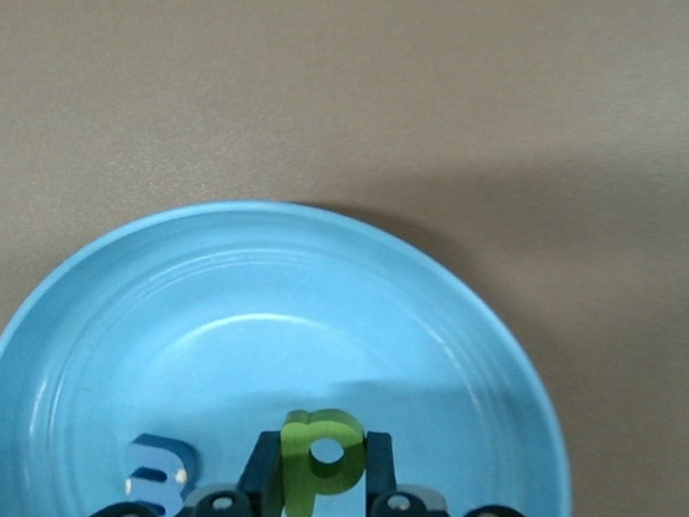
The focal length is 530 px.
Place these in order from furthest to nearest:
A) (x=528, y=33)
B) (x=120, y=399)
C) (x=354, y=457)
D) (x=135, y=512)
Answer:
(x=120, y=399), (x=528, y=33), (x=354, y=457), (x=135, y=512)

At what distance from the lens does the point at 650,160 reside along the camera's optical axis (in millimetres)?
172

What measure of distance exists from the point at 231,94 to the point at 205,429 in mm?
120

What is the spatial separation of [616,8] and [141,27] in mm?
156

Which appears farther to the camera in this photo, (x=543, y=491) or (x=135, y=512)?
(x=543, y=491)

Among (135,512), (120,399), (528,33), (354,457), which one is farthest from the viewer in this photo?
(120,399)

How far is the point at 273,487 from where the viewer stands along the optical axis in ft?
0.455

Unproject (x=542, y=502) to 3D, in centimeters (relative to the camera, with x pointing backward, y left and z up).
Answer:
(-16.5, -6.4, -7.9)

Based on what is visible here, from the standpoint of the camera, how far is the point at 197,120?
0.185m

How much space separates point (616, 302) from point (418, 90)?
3.87 inches

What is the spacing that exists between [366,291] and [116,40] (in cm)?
12.1

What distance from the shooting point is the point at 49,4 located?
7.32 inches

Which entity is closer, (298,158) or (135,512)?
(135,512)

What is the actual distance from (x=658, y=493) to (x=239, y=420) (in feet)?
0.507

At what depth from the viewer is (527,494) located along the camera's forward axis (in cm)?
17.0

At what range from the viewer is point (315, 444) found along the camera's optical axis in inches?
6.17

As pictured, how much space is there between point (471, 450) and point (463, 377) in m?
0.028

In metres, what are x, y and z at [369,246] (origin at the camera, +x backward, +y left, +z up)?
(-0.162, -0.008, 0.004)

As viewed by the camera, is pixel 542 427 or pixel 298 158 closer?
pixel 542 427

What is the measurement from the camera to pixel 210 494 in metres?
0.120

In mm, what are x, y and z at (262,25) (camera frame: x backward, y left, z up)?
(-180, 27, 78)

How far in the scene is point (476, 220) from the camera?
0.180 metres

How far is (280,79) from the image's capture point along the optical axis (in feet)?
0.594
